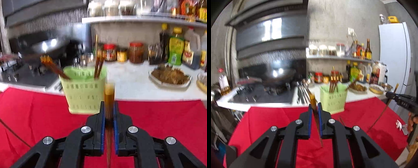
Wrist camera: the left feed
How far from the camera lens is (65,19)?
768 mm

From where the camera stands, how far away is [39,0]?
2.167ft

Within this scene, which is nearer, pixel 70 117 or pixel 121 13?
pixel 70 117

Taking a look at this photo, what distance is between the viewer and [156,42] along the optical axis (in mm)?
716

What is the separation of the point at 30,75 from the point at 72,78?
17.79 inches

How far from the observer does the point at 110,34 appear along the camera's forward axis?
0.763 m

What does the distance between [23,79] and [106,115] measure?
0.749 m

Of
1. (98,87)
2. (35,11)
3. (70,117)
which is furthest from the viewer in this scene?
(35,11)

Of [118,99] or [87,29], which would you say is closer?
[118,99]

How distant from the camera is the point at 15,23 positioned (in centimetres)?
81.1

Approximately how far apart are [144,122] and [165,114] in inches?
3.21

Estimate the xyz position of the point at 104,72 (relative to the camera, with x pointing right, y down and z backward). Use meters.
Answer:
(0.002, -0.035, -0.376)

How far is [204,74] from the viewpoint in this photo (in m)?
0.479

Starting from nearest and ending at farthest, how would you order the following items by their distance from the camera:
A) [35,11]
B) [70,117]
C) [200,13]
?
[70,117]
[200,13]
[35,11]

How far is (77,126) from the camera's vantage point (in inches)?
14.25

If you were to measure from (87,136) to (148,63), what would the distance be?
0.762 metres

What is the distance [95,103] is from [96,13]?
0.523m

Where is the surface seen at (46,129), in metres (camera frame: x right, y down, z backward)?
(-0.184, 0.150, -0.351)

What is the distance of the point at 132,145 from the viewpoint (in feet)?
0.226

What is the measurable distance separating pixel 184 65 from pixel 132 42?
389mm

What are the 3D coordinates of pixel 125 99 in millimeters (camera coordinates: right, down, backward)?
(83, 60, -464)

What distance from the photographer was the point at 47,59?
26.6cm

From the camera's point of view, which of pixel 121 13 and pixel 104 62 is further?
pixel 104 62
